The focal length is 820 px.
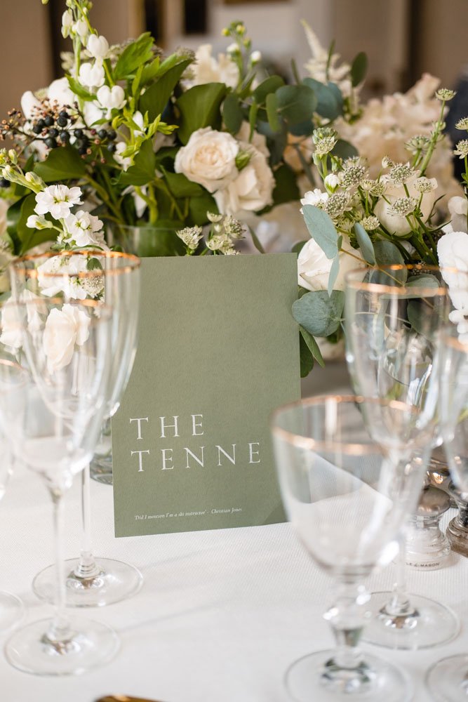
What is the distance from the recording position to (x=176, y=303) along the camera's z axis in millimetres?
866

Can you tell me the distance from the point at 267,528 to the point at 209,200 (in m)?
0.47

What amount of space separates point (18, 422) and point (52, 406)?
0.04 meters

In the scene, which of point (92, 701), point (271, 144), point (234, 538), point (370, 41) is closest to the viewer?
point (92, 701)

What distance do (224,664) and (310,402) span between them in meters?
0.22

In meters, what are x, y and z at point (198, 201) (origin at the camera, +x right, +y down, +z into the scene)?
(-0.05, -0.21, 1.13)

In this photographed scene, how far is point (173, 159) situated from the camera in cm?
111

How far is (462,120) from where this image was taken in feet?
2.98

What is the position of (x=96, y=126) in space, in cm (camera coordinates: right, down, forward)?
(-17, -28, 102)

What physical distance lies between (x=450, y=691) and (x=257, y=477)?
34 centimetres

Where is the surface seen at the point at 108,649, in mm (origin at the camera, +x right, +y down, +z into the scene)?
(-103, 244, 668)

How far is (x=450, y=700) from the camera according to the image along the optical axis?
607mm

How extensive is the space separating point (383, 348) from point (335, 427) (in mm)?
118

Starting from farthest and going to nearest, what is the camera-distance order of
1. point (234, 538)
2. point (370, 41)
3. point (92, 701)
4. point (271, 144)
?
point (370, 41) → point (271, 144) → point (234, 538) → point (92, 701)

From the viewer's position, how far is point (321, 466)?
60cm

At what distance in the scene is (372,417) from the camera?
672 mm

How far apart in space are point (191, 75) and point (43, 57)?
3347mm

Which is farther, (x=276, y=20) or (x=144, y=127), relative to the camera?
(x=276, y=20)

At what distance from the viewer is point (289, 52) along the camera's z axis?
503cm

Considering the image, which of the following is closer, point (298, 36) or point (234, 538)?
point (234, 538)

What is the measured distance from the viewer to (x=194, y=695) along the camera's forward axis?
611 mm

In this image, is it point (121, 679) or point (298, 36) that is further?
point (298, 36)

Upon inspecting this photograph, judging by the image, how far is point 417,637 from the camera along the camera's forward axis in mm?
691
